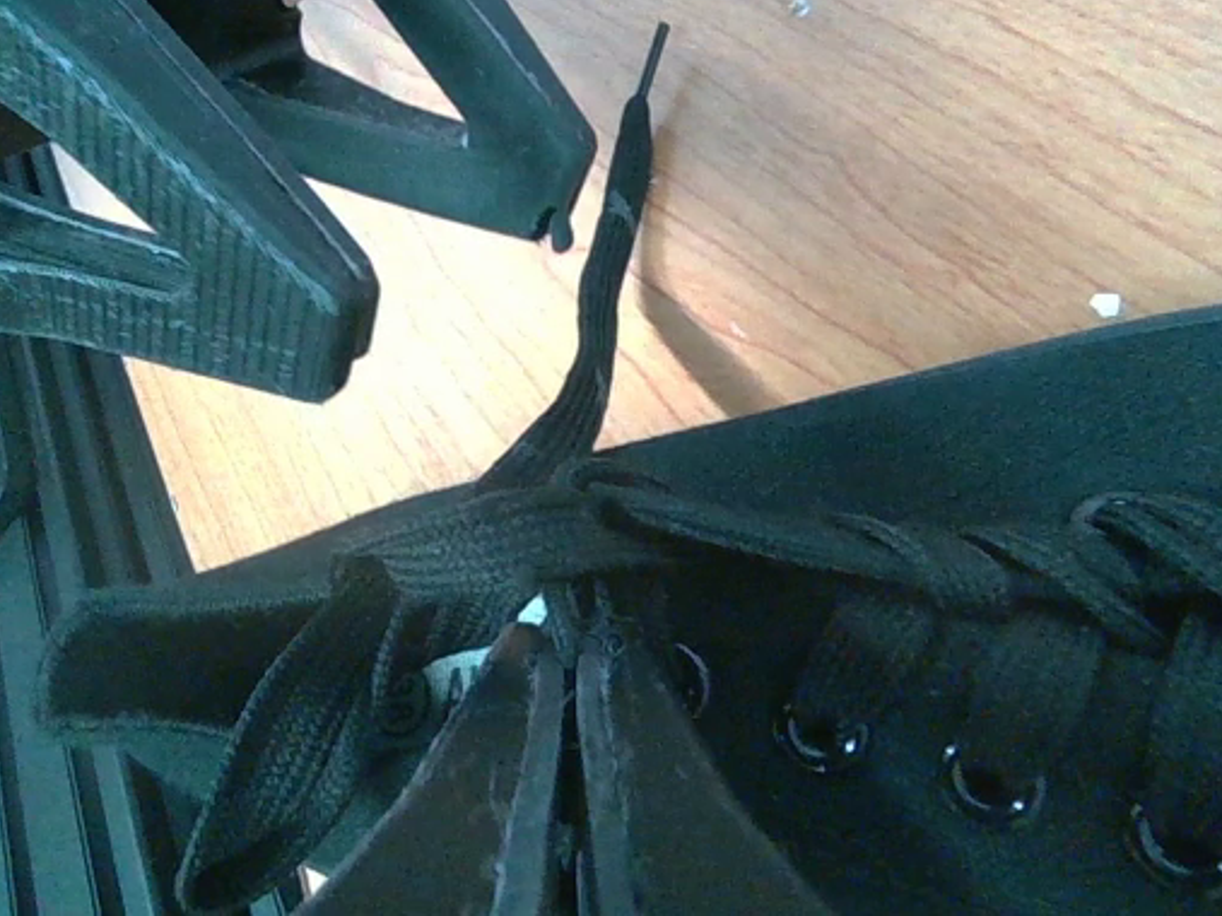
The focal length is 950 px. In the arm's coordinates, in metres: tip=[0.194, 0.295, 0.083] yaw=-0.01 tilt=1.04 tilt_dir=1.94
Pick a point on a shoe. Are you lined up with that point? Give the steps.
Shoe: at (960, 637)
Spot straight below the gripper: (812, 732)
Error right in the image ≈ 0.036 m
Error up in the image ≈ 0.002 m
Image right, in the arm's axes = (cos(yaw), sin(yaw)) = (cos(-0.01), sin(-0.01)) = (1.000, -0.010)
Image up, in the arm's axes = (-sin(yaw), cos(yaw)) = (0.010, 1.000)
Move = error right · image right + error up · image up = 0.036 · (1.000, -0.010) + 0.002 · (0.010, 1.000) = (0.036, 0.002) m
Target = tip + move = (0.194, 0.295) + (0.036, 0.002) = (0.230, 0.297) m
Distance to move = √(0.036² + 0.002²) = 0.036 m
Lined up (within 0.02 m)? 0.036 ≥ 0.02, so no
